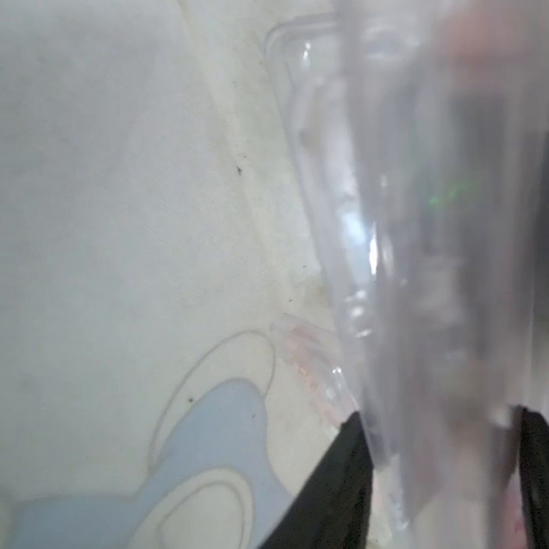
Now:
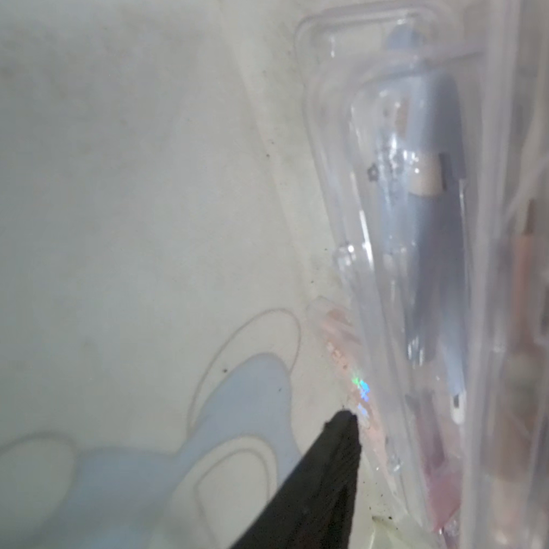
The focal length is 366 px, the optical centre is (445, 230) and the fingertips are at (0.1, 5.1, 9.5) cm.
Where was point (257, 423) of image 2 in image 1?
[228, 453]
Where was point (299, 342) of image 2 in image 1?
[274, 364]
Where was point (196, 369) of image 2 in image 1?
[157, 402]
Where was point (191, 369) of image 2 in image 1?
[152, 402]
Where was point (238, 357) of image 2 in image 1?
[205, 385]
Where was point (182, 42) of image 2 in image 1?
[136, 51]
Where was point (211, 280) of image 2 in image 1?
[170, 304]
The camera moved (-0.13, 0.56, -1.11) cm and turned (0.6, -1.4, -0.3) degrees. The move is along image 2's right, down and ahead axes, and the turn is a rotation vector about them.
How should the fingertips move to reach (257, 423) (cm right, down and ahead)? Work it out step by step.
Match in image 1: (228, 453)
Lens distortion: small
Corrected for the turn = (228, 453) rotated by (-0.6, 1.4, 0.3) degrees = (237, 454)
Shift in y = 454 - 423 = 31 px
Pixels from centre = 454 - 230 = 224 px
Depth = (focal length * move down - pixels from centre * move ahead) / shift = (366 * 0.56 - 224 * (-1.11)) / 31 = (204.96 - (-248.64)) / 31 = 453.6 / 31 = 14.6 cm
Right of the camera: about -7.5 cm
Down from the camera: about 7.2 cm
Offset = (right, down, depth) - fingertips = (-7.5, 7.2, 14.6) - (0.1, 5.1, 9.5) = (-7.6, 2.1, 5.1) cm
Between the fingers? no
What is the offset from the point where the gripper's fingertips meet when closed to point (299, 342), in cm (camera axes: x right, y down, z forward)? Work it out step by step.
Match in image 1: (274, 364)
Lens distortion: small
Corrected for the turn = (274, 364) rotated by (-0.6, 1.4, 0.3) degrees = (283, 366)
Shift in y = 366 - 342 = 24 px
Pixels from centre = 366 - 230 = 136 px
Depth = (focal length * move down - pixels from centre * move ahead) / shift = (366 * 0.56 - 136 * (-1.11)) / 24 = (204.96 - (-150.96)) / 24 = 355.92 / 24 = 14.8 cm
Right of the camera: about -5.9 cm
Down from the camera: about 4.2 cm
Offset = (right, down, depth) - fingertips = (-5.9, 4.2, 14.8) - (0.1, 5.1, 9.5) = (-6.0, -0.9, 5.3) cm
Between the fingers? no
